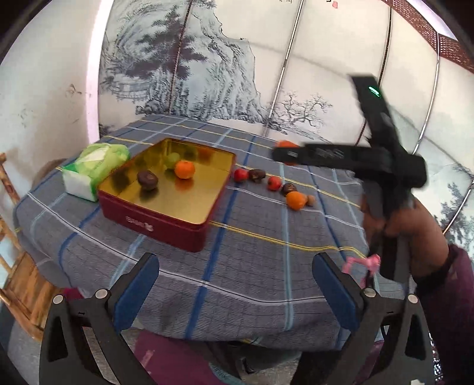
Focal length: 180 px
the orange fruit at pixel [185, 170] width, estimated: 40 mm
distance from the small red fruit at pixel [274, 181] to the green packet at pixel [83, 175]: 368 mm
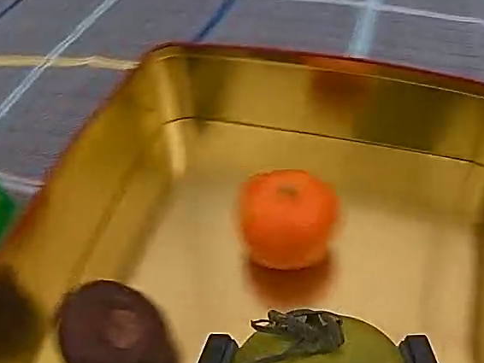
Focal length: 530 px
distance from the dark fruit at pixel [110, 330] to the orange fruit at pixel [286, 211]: 76 mm
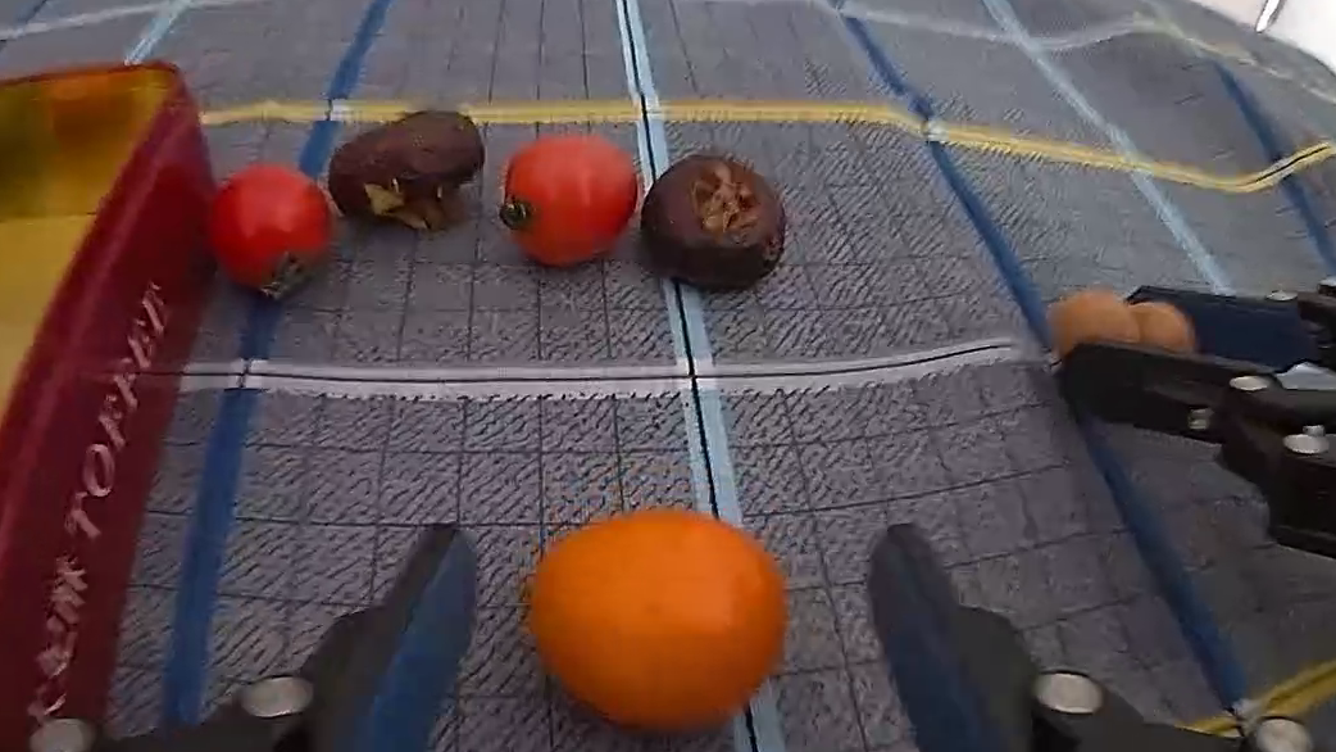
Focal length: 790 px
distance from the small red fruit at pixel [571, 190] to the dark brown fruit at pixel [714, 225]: 35 mm
